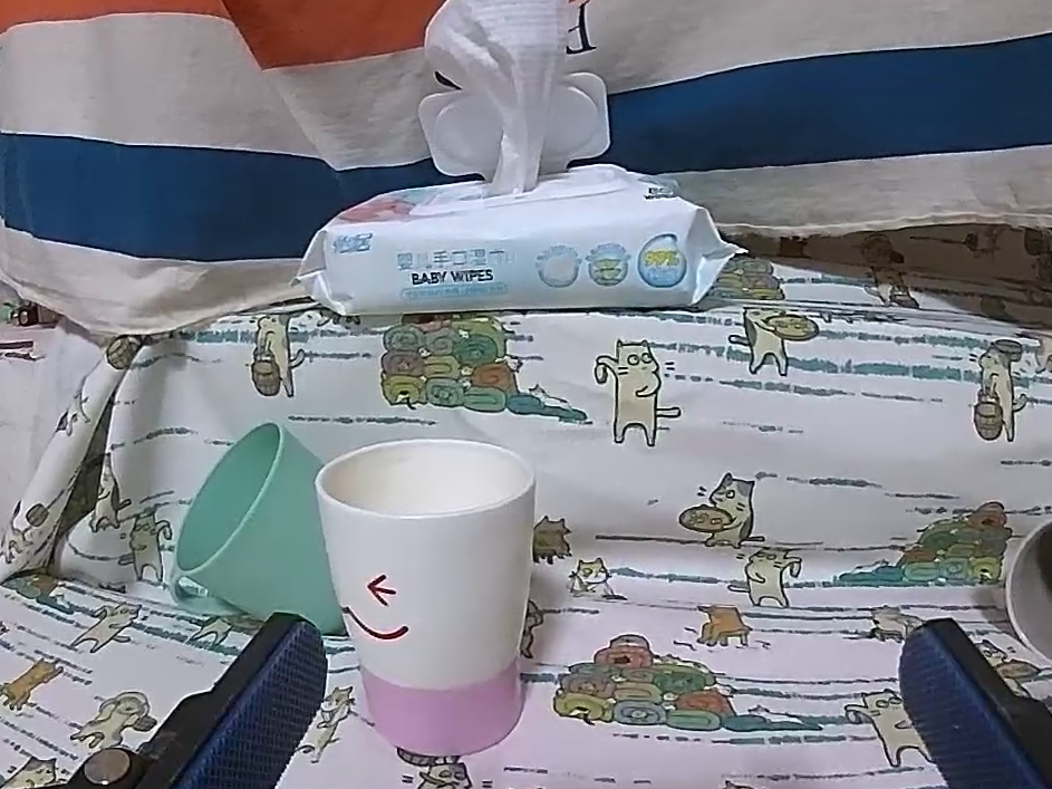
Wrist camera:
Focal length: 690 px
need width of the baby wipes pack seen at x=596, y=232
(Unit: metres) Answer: 0.057 metres.
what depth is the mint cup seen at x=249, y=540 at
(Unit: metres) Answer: 0.269 metres.
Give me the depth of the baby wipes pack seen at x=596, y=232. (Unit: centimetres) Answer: 31.6 centimetres.
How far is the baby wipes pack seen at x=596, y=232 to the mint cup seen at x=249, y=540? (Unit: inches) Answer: 8.4 inches.
